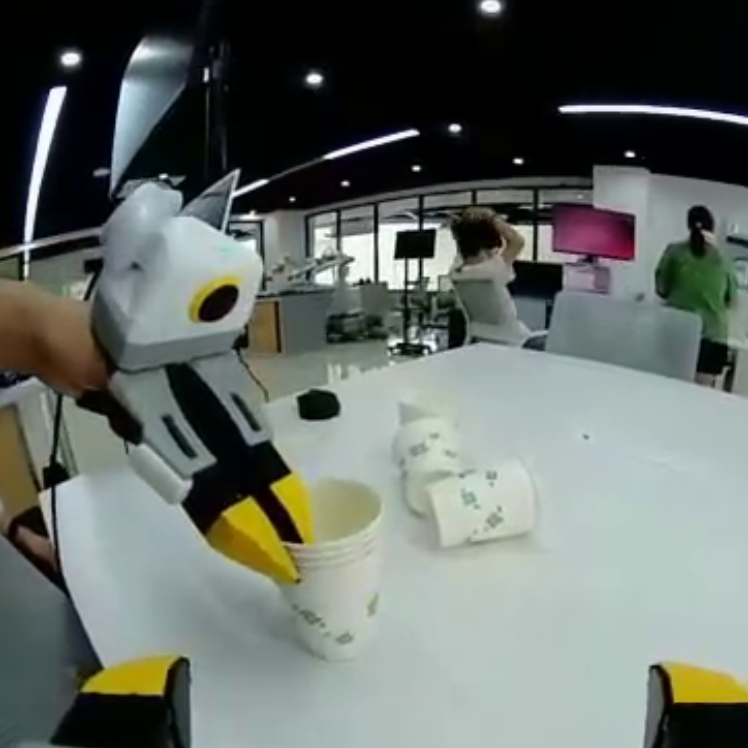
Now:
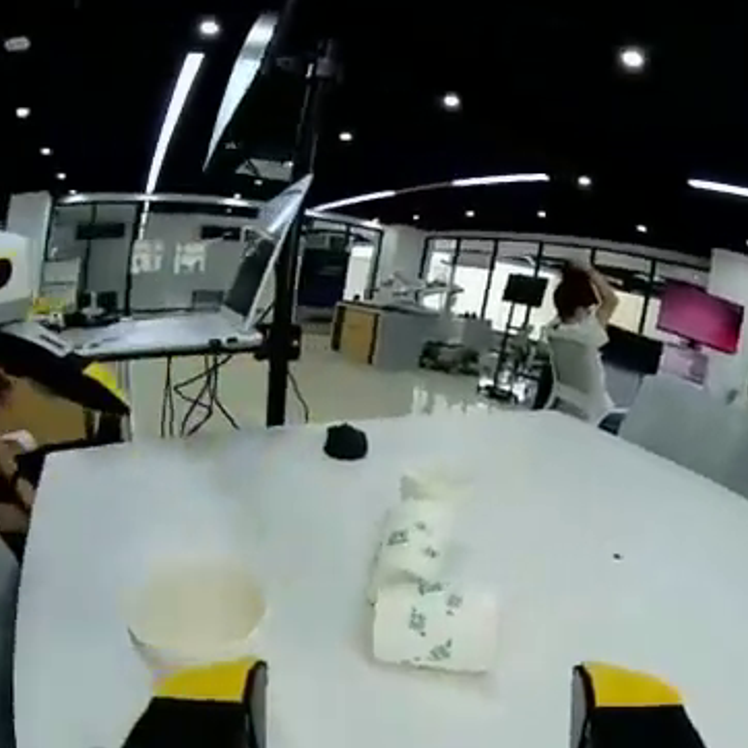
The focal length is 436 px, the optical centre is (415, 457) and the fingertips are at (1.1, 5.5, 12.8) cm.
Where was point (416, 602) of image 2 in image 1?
[462, 484]
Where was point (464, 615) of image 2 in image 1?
[503, 483]
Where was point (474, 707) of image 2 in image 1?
[530, 565]
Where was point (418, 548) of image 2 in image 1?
[440, 452]
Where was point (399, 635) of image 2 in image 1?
[458, 515]
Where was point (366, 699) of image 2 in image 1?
[442, 579]
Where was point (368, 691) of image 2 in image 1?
[441, 573]
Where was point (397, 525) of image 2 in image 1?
[411, 443]
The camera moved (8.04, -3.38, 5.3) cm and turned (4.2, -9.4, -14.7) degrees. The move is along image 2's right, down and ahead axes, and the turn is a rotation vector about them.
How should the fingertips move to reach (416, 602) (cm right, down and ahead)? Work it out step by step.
Match in image 1: (462, 484)
Lens distortion: small
With the camera's turn undone = (462, 484) rotated by (-4.2, 9.4, 14.7) degrees = (523, 538)
Parallax in x = 523 - 416 = 107 px
Pixels from centre = 523 - 415 = 108 px
Depth = (focal length * move right - pixels from centre * move ahead) / parallax = (436 * 8.04 - 108 * 5.3) / 107 = (3505.44 - 572.4) / 107 = 2933.04 / 107 = 27.4 cm
Right of the camera ~ 0.1 cm
Down from the camera ~ 9.5 cm
Offset = (right, down, depth) - fingertips = (0.1, 9.5, 27.4) - (1.1, 5.5, 12.8) = (-1.0, 4.0, 14.6) cm
If I closed now, would that point be between the fingertips? no
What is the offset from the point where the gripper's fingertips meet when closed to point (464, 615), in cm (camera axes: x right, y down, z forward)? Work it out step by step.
Match in image 1: (503, 483)
Lens distortion: small
With the camera's turn undone = (503, 483) rotated by (-4.2, 9.4, 14.7) degrees = (567, 549)
Parallax in x = 567 - 464 = 103 px
Pixels from centre = 567 - 415 = 152 px
Depth = (focal length * move right - pixels from centre * move ahead) / parallax = (436 * 8.04 - 152 * 5.3) / 103 = (3505.44 - 805.6) / 103 = 2699.84 / 103 = 26.2 cm
Right of the camera ~ 3.1 cm
Down from the camera ~ 10.0 cm
Offset = (right, down, depth) - fingertips = (3.1, 10.0, 26.2) - (1.1, 5.5, 12.8) = (2.0, 4.5, 13.4) cm
If I closed now, would that point be between the fingertips? no
